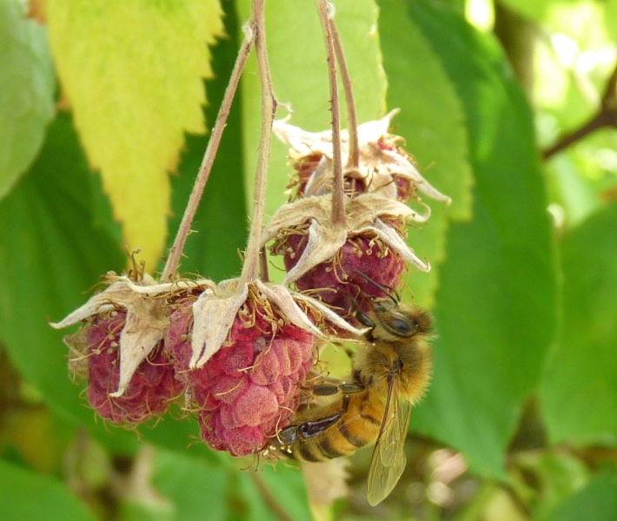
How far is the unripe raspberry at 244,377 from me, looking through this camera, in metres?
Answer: 0.085 m
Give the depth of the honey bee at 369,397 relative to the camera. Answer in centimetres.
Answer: 10.7 cm
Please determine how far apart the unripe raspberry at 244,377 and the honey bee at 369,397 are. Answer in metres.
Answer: 0.024 m
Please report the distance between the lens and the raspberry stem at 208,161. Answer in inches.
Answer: 3.5 in
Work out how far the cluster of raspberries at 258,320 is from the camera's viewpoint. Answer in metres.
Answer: 0.086 m
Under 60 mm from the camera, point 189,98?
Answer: No
